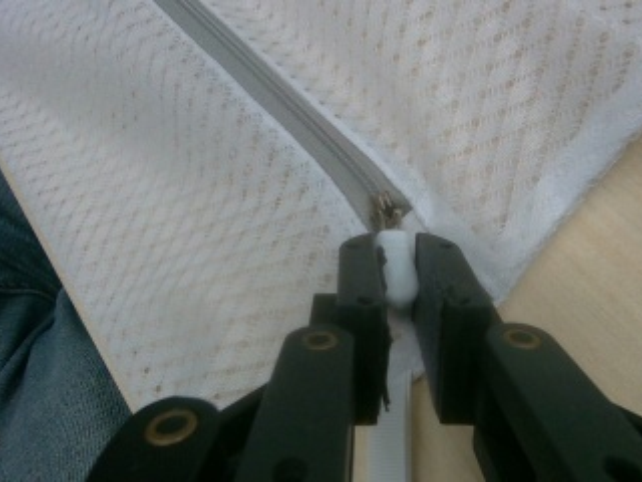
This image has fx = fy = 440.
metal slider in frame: True
